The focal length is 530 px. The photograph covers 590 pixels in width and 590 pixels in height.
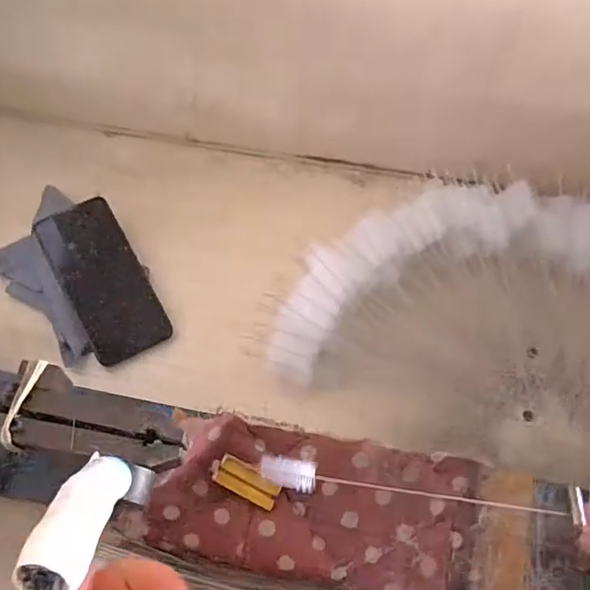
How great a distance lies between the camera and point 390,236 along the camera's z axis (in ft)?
1.698

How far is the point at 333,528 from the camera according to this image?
0.371 meters

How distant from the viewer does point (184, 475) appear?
37.6 centimetres

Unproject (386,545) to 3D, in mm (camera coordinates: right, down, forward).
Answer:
(64, 182, 366)

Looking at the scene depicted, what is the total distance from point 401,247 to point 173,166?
0.270m

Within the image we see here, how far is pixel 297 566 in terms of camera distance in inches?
14.28

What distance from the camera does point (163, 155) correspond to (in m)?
0.618

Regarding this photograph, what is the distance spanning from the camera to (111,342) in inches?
19.15

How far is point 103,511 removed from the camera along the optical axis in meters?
0.223

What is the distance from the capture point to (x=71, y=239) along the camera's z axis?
0.512m

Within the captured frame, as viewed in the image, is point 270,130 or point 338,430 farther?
point 270,130

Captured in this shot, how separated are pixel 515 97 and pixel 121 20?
1.206 ft

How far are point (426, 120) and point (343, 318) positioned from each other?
22.5cm

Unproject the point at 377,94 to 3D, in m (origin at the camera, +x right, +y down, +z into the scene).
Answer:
(0.070, -0.179, 0.550)

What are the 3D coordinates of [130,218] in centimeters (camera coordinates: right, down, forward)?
(-18.0, -7.7, 56.8)

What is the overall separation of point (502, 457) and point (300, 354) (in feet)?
0.653

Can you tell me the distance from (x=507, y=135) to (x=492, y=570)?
1.339 feet

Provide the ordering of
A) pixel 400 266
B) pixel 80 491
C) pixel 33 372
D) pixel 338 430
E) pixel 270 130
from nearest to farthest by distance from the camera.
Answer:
pixel 80 491
pixel 33 372
pixel 338 430
pixel 400 266
pixel 270 130

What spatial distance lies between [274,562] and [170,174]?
0.427 metres

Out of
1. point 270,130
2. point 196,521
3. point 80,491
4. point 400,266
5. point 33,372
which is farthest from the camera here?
point 270,130

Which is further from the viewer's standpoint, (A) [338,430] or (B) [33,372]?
(A) [338,430]

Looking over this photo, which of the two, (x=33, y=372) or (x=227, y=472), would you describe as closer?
(x=33, y=372)

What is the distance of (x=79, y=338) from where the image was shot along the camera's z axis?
0.484 meters
